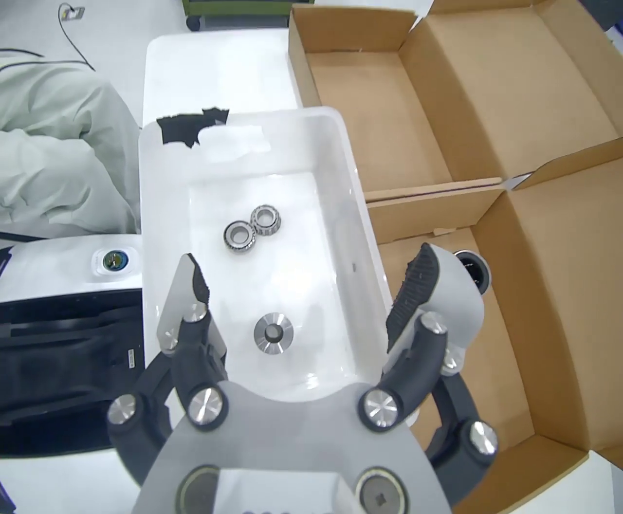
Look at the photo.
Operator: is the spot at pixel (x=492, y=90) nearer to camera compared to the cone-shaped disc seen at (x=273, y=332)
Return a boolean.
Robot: false
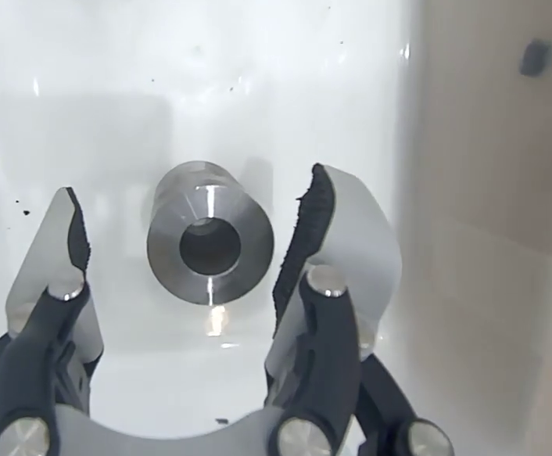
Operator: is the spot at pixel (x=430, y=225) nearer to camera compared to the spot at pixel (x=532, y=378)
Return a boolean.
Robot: false
